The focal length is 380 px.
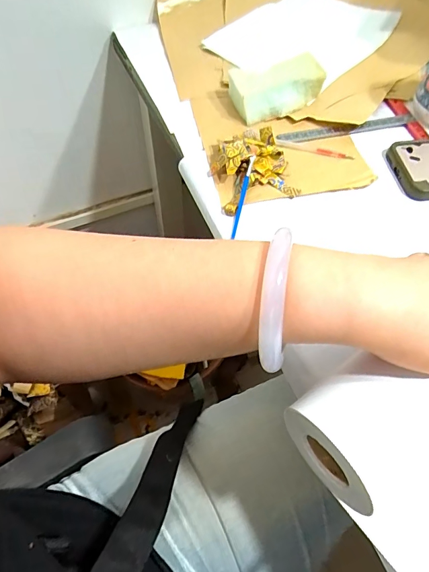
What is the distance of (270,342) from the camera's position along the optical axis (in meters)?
0.207

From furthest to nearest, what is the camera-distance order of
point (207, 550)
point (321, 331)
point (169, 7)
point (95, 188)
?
point (95, 188) > point (169, 7) > point (207, 550) > point (321, 331)

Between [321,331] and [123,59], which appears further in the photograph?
[123,59]

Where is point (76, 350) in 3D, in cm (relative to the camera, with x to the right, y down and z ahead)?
(-8.1, 3.8, 22.6)

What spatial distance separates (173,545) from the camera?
0.350m

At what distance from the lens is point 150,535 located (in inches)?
11.67

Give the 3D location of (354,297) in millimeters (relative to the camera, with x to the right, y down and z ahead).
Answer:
(70, 6, 193)

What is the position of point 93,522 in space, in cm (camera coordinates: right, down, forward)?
(-9.9, 19.3, 31.3)

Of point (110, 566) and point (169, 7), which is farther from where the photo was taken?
point (169, 7)

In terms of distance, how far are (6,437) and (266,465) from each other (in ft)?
1.372

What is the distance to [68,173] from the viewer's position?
0.722m

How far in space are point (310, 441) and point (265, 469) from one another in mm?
148

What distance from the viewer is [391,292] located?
0.646 ft

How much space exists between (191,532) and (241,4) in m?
0.690

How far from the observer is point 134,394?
3.361 feet

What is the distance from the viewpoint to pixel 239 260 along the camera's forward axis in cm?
21.3

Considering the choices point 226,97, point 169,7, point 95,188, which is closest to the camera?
point 226,97

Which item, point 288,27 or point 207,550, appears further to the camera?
point 288,27

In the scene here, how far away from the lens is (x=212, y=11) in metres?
0.563

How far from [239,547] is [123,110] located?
627mm

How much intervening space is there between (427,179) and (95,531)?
444mm

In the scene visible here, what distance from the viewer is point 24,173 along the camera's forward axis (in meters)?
0.695

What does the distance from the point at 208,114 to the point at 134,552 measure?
0.441 m
